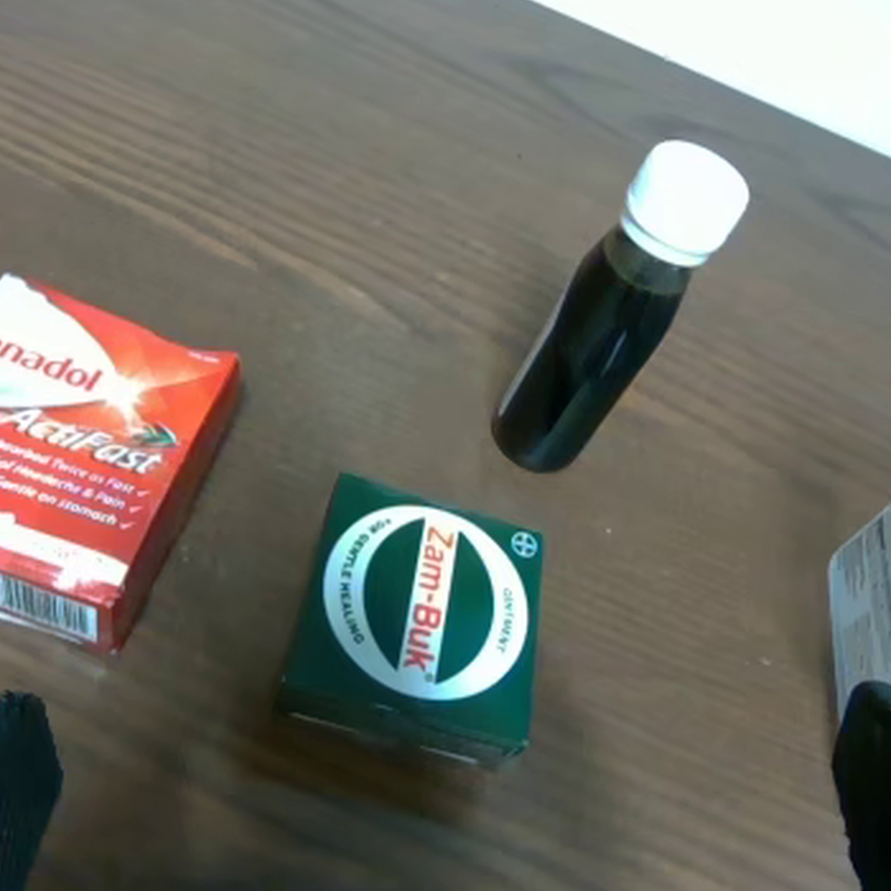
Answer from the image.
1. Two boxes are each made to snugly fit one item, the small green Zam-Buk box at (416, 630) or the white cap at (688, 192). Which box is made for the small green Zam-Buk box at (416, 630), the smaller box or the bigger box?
the bigger box
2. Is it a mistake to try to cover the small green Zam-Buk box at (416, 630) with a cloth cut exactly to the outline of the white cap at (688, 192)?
yes
